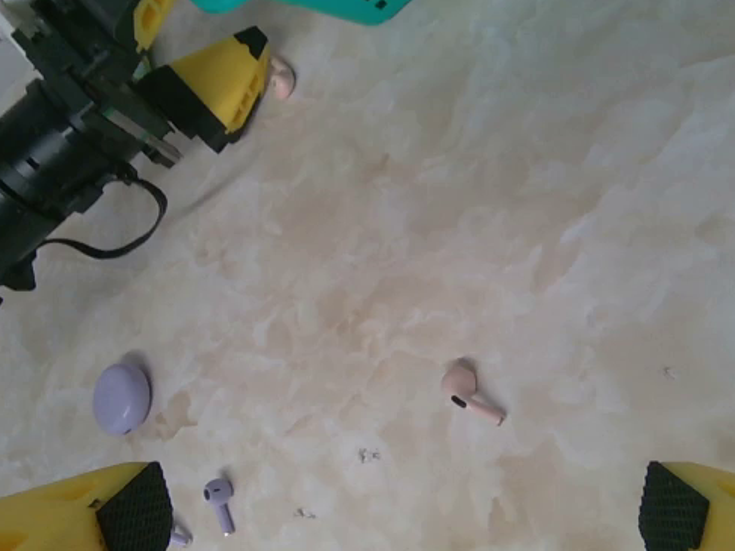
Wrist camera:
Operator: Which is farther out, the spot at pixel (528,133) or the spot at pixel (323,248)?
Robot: The spot at pixel (323,248) is deeper.
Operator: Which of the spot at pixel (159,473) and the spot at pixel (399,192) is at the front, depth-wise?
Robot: The spot at pixel (159,473) is closer to the camera.
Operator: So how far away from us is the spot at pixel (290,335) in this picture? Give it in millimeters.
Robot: Roughly 349 millimeters from the viewpoint.
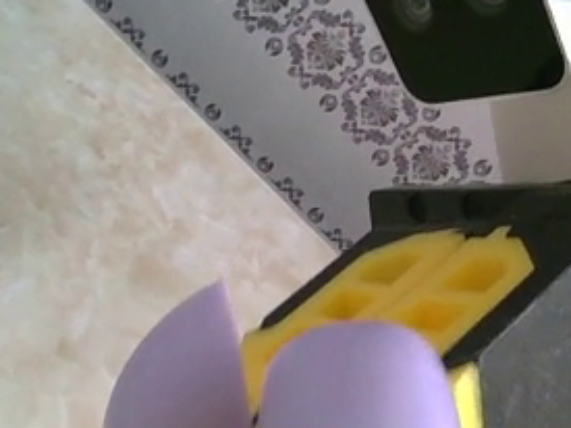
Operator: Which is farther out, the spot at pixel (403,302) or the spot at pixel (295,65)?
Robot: The spot at pixel (295,65) is deeper.
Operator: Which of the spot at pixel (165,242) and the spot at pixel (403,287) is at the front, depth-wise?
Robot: The spot at pixel (403,287) is closer to the camera.
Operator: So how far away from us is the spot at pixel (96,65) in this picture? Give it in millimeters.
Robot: Roughly 550 millimeters from the viewpoint.
